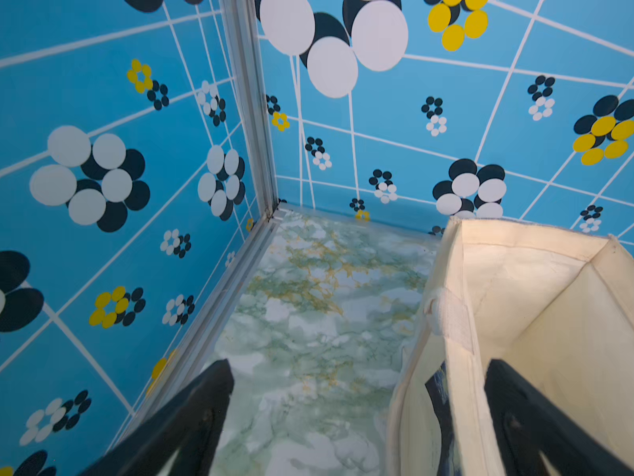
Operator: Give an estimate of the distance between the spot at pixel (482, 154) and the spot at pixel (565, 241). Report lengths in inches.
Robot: 10.9 inches.
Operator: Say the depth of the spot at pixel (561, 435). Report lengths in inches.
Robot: 2.3 inches.
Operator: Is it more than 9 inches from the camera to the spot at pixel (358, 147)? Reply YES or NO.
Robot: YES.
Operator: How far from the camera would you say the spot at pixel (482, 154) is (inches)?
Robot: 18.6 inches.
